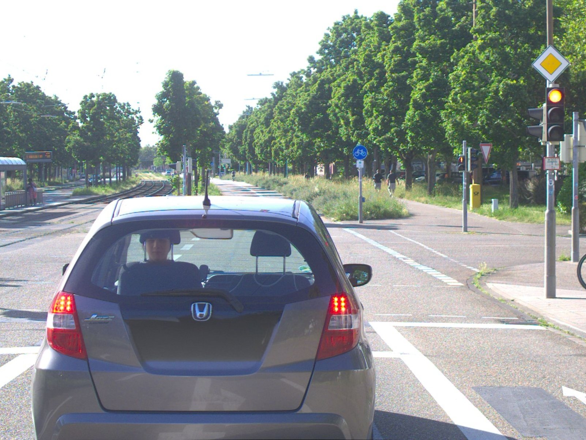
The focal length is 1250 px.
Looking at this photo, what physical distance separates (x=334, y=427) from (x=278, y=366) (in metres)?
0.38

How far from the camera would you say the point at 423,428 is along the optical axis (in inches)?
331

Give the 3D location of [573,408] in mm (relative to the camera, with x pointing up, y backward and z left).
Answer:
(-1385, -9322, -2080)

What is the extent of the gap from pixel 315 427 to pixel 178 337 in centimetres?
75

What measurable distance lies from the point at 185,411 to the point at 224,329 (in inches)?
16.1

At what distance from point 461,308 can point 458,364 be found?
6269mm

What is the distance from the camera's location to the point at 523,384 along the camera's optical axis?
10552mm

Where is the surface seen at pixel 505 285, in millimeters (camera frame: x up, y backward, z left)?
(-1126, -21767, -3692)

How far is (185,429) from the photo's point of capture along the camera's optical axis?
18.7ft

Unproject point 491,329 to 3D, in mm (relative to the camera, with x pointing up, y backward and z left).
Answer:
(-1300, -15064, -2379)

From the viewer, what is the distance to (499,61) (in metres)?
54.6

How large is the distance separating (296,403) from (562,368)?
21.4 ft

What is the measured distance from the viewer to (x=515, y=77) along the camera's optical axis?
180 feet

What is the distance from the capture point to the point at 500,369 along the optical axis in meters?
11.5

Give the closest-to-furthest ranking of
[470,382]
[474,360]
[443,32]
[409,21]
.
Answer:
[470,382]
[474,360]
[443,32]
[409,21]

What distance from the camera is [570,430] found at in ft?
27.4

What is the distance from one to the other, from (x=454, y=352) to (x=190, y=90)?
44486 mm

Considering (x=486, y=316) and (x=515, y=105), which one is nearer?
(x=486, y=316)

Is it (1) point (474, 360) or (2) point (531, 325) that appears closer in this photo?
(1) point (474, 360)

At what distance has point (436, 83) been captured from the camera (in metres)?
66.2

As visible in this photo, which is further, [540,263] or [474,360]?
[540,263]

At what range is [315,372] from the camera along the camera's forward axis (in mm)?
5765

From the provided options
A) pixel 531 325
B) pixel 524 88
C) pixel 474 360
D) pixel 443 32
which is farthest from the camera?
pixel 443 32
